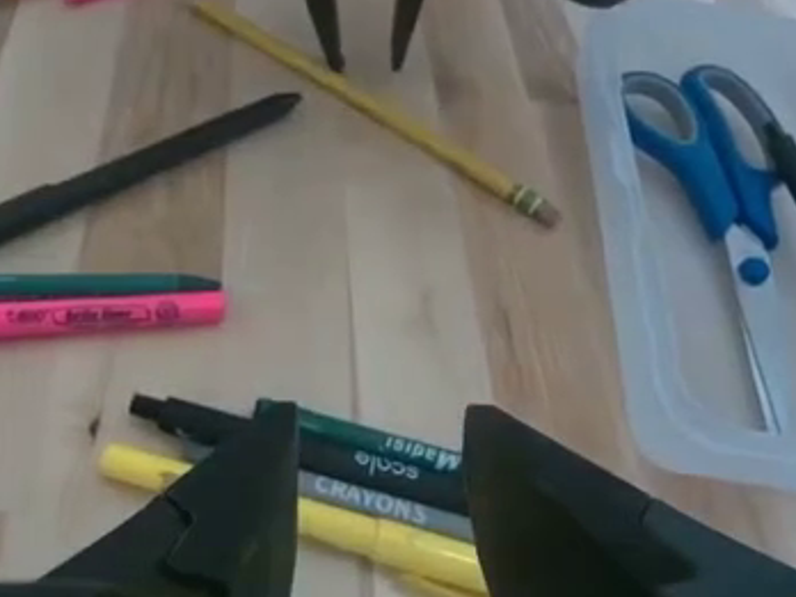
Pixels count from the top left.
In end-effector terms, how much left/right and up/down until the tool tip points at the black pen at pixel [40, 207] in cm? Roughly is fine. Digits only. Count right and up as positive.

-10, 0

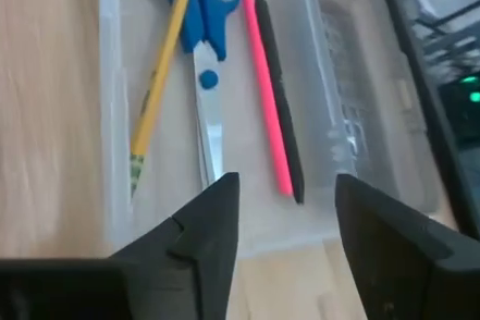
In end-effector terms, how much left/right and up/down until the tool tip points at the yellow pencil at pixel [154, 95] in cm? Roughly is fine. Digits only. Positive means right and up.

-6, 1

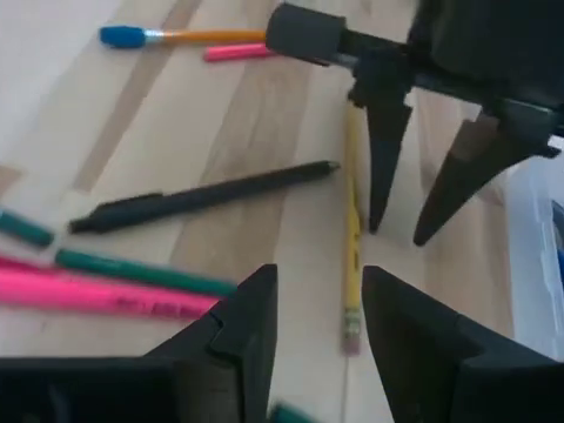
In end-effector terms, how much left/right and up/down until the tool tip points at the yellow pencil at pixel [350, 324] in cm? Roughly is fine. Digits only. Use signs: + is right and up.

2, -6

